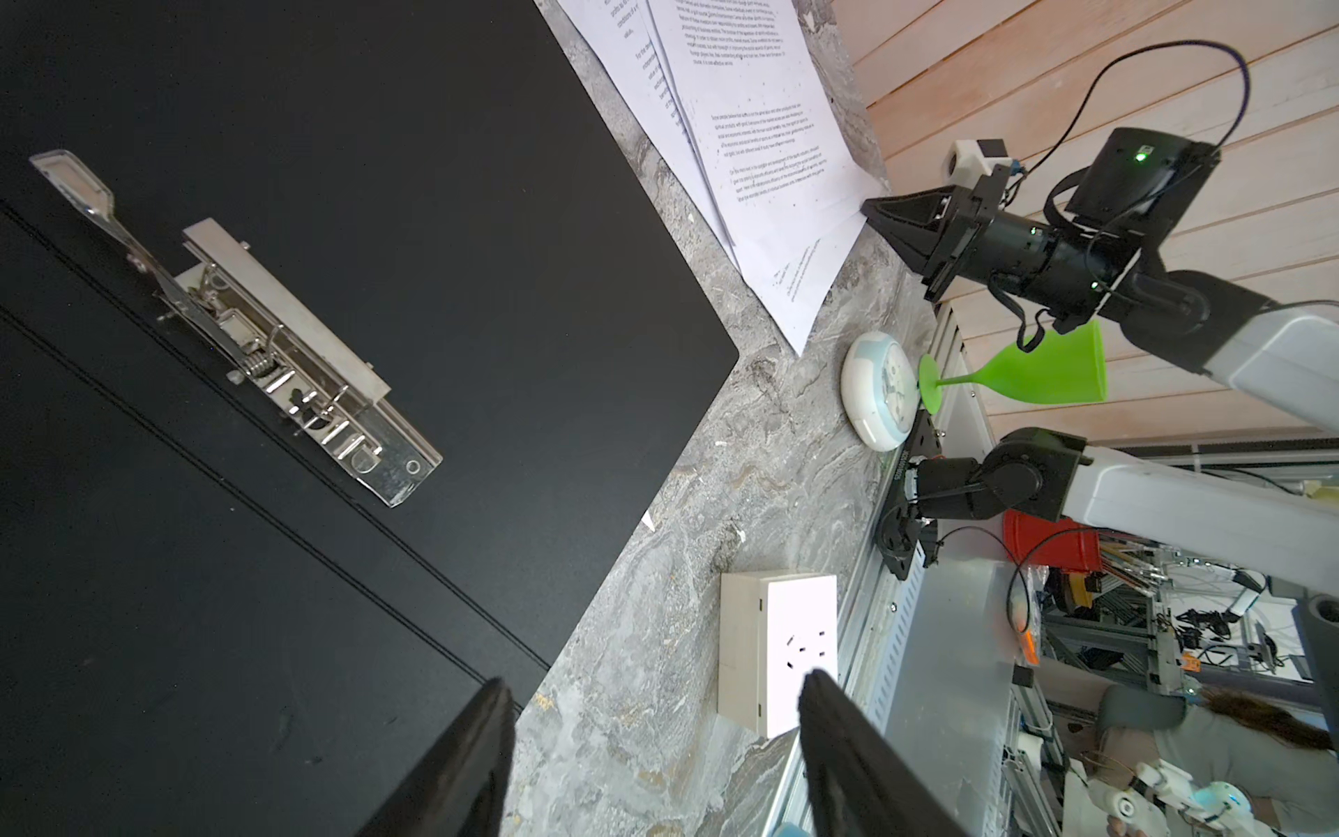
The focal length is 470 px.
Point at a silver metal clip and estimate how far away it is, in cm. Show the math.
Location: (234, 303)
Edges: (207, 339), (270, 274)
Size in the image = √((270 - 207)² + (339 - 274)²) = 91 px
Actual size ≈ 3.0 cm
Depth = focal length · actual size / size in the image = 470 · 3.0 / 91 = 15.5 cm
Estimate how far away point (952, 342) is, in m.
0.69
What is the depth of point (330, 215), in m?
0.18
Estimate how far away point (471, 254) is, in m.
0.22
